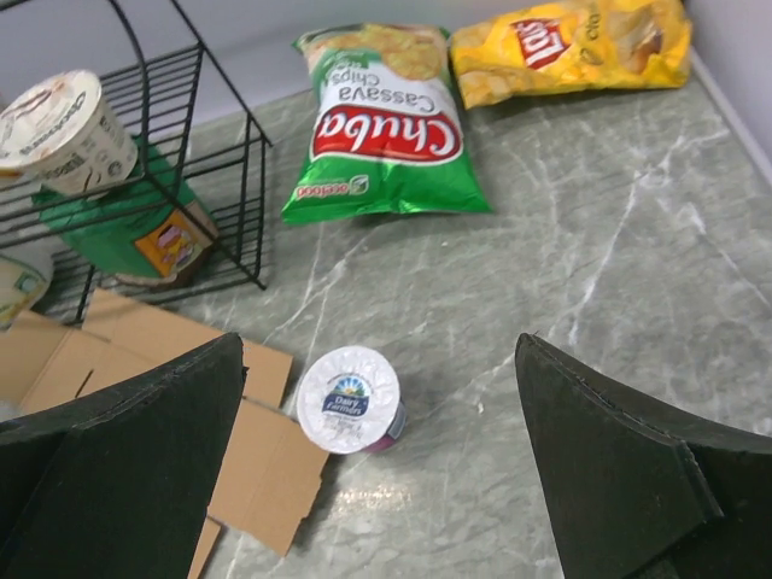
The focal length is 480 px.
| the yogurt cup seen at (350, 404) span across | 0.07 m |
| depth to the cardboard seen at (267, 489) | 0.37 m |
